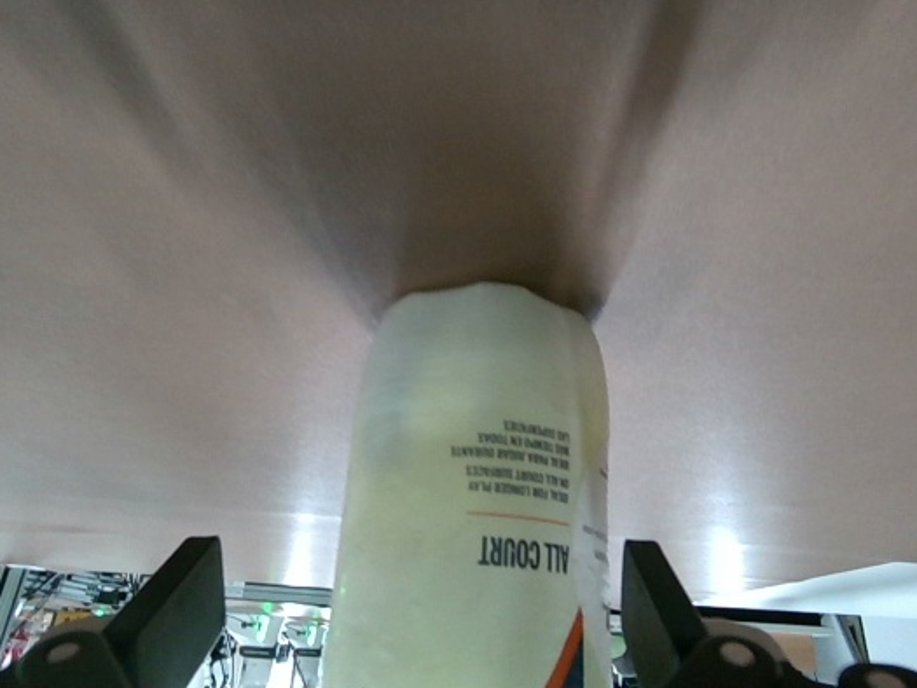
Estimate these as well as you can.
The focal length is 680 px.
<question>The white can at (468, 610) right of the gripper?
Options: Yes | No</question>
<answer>Yes</answer>
